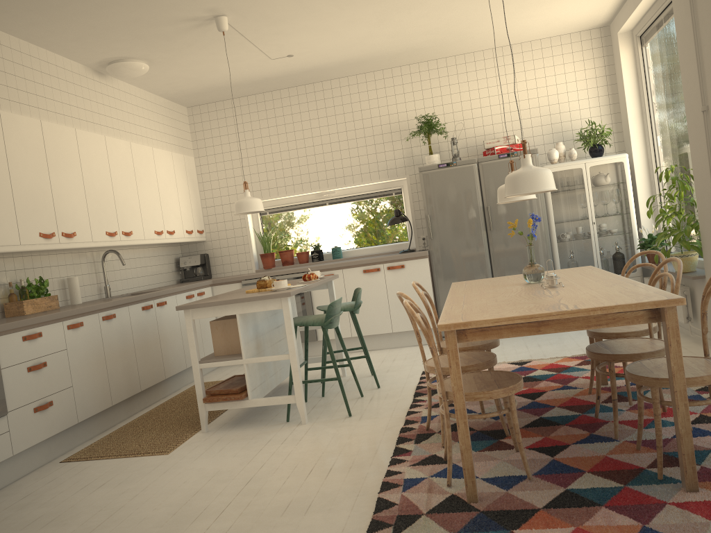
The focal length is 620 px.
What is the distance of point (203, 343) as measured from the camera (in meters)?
6.12

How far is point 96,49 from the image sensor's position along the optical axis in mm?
4843

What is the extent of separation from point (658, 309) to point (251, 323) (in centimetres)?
266

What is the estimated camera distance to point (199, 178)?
23.1ft

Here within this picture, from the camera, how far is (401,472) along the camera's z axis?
2.87 metres

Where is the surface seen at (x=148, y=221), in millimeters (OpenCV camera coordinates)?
(-1960, -389, 5844)

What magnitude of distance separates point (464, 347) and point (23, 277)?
3298 millimetres

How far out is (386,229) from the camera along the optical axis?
6.84 metres

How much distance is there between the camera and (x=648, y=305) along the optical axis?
2234 mm

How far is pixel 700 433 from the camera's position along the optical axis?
113 inches

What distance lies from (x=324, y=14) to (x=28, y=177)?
2483 mm

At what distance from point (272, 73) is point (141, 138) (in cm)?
143

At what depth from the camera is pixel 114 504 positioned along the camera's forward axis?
120 inches

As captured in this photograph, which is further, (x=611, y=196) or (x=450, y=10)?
(x=611, y=196)

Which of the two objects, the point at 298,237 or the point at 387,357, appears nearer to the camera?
the point at 387,357

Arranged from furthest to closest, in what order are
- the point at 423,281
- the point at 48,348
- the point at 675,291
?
the point at 423,281 → the point at 48,348 → the point at 675,291

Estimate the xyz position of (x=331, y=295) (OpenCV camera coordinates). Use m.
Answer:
(-0.20, 0.29, 5.19)

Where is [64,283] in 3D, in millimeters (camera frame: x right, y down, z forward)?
(-2385, 177, 5053)

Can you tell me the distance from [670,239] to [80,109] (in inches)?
209

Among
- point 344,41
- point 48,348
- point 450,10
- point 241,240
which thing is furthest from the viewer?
point 241,240

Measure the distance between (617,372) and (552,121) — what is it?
121 inches

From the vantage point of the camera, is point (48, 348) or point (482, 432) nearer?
point (482, 432)

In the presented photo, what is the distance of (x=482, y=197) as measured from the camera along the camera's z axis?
6.24 m
